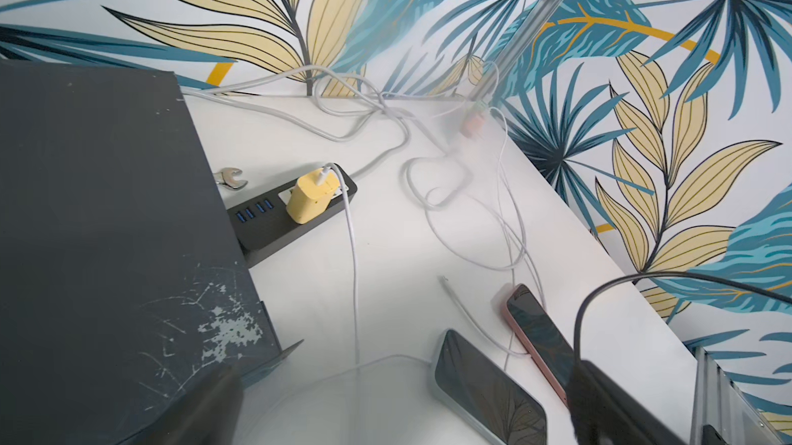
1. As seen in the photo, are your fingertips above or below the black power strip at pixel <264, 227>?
below
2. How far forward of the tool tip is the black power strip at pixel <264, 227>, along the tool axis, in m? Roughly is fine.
0.21
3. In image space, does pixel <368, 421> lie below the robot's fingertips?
yes
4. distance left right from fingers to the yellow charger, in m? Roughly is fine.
0.09 to the left
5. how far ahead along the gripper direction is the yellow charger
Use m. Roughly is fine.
0.23
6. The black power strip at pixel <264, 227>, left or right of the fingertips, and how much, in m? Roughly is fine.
0.13 to the left
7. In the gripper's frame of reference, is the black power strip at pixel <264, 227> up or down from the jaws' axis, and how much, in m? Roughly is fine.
0.10 down
